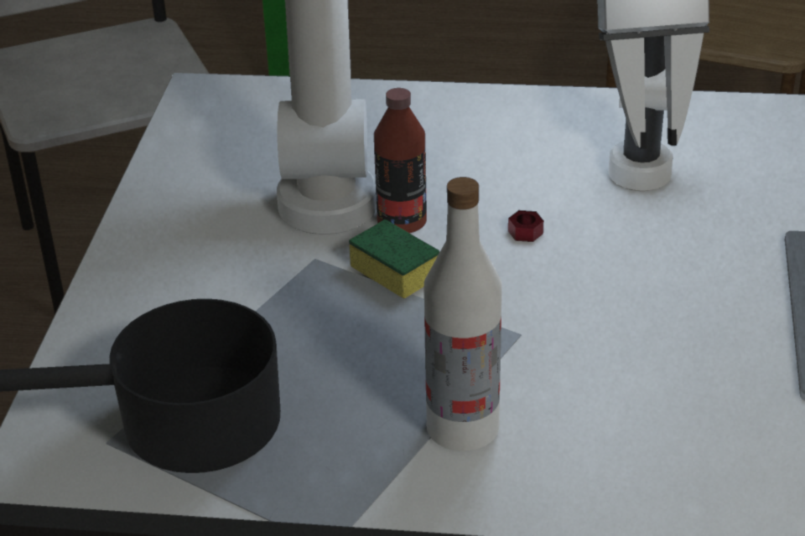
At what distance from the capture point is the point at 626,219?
6.004 ft

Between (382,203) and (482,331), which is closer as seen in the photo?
(482,331)

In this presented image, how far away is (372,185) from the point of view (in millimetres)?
1843

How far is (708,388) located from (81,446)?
2.187 ft

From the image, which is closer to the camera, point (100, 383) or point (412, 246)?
point (100, 383)

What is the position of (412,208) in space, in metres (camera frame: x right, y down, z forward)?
(0.012, -0.073, 1.798)

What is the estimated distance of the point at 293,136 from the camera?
1760 mm

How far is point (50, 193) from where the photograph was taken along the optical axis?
3567mm

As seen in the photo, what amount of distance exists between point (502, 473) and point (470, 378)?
11.0 cm

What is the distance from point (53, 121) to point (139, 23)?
17.19 inches

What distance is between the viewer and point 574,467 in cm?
148.1

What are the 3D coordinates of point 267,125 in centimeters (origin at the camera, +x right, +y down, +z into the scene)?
(-18.8, -19.9, 203.6)

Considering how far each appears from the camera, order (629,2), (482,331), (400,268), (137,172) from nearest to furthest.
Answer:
(629,2) → (482,331) → (400,268) → (137,172)

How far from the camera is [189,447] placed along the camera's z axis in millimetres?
1462

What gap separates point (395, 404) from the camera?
156.1 centimetres

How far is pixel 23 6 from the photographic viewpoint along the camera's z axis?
3150mm

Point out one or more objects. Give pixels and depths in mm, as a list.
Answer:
- nut (526,225): 1790 mm
- pot (184,371): 1607 mm

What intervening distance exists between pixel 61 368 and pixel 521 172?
0.715 metres
